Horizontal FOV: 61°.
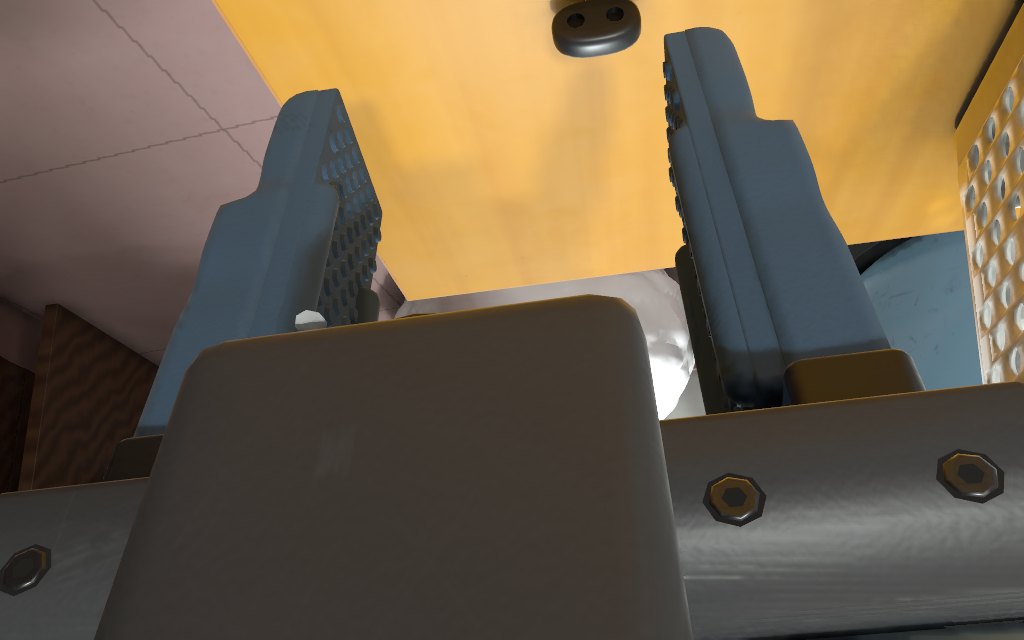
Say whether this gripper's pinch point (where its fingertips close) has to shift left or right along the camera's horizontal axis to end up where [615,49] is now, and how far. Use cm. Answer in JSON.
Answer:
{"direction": "right", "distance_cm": 2.5}

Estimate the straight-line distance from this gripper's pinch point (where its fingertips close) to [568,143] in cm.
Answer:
12.2

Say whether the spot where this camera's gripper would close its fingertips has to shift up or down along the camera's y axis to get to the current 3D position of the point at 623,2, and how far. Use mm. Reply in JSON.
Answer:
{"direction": "up", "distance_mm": 44}

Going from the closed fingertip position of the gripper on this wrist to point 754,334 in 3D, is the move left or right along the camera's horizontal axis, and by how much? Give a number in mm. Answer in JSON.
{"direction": "right", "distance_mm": 26}

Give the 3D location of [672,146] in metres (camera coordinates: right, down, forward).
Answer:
(0.023, -0.024, 0.122)

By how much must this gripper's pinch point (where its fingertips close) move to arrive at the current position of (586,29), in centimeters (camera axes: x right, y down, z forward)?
(1.8, -3.7, 5.7)

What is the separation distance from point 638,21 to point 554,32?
0.020 m

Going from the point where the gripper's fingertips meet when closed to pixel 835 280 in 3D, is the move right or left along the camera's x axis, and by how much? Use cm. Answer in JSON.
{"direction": "right", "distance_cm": 3.6}

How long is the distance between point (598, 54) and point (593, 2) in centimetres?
1.3

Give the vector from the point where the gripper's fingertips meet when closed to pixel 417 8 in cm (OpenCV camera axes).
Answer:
(-2.3, -4.3, 6.0)

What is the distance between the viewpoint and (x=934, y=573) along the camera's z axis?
6.2cm

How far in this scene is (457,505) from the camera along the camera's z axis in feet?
0.154

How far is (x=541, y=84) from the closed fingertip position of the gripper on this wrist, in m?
0.097

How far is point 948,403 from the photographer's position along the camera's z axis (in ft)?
0.234

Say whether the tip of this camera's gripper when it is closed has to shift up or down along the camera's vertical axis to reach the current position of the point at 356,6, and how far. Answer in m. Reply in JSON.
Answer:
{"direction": "up", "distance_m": 0.043}

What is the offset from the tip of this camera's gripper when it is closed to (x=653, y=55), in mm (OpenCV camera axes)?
(39, -38, 83)

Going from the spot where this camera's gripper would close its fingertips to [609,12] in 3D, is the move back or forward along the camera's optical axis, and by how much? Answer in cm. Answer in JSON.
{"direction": "forward", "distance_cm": 5.9}

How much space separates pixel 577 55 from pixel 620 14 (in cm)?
1.6

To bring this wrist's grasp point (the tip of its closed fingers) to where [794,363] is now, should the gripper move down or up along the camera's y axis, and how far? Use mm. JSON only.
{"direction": "down", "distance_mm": 38}

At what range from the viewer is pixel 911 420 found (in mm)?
71
